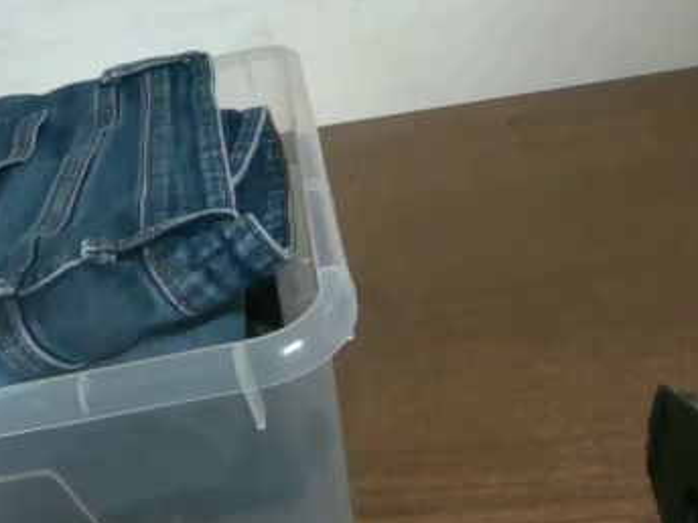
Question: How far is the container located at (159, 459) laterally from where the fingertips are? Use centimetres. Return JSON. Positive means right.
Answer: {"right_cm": -4.1}

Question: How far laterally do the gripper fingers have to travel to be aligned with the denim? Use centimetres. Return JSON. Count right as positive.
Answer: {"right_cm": -8.0}

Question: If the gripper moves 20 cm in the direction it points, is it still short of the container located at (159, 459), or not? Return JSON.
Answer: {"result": false}

